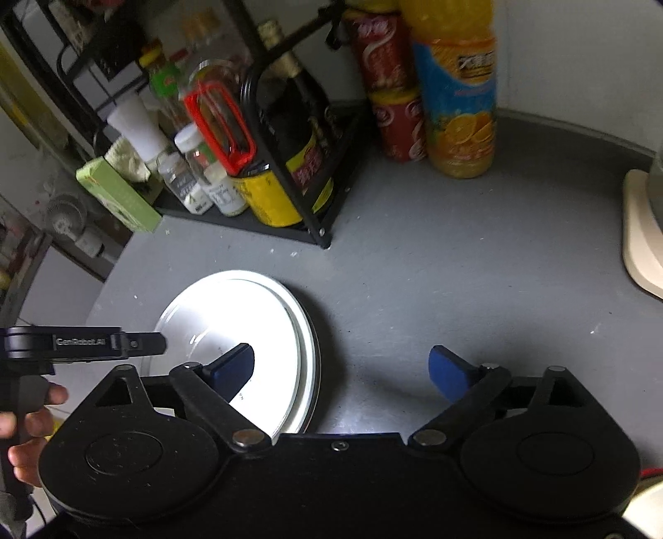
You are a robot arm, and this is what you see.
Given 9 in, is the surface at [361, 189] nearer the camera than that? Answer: No
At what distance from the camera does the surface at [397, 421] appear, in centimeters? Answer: 22.8 cm
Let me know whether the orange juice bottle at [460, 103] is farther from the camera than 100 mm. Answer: Yes
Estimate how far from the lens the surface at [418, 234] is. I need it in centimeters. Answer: 30.9 cm
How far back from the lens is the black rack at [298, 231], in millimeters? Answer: 326 mm
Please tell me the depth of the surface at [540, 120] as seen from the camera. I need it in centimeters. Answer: 28.1 cm
